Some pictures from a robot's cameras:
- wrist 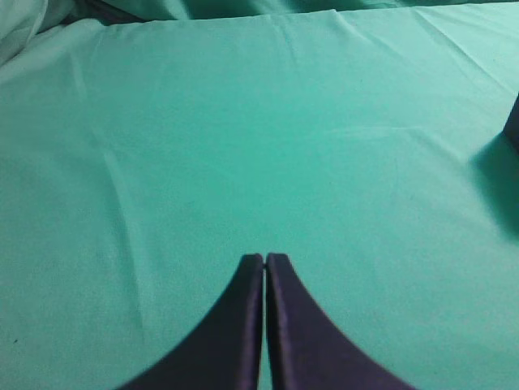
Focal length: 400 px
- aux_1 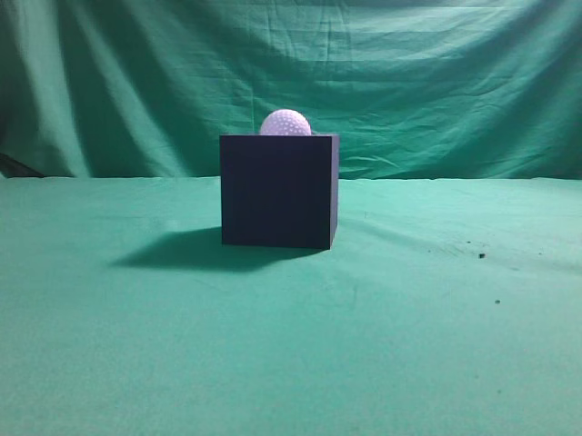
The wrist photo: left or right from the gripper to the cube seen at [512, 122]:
right
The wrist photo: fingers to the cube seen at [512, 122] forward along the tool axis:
10 inches
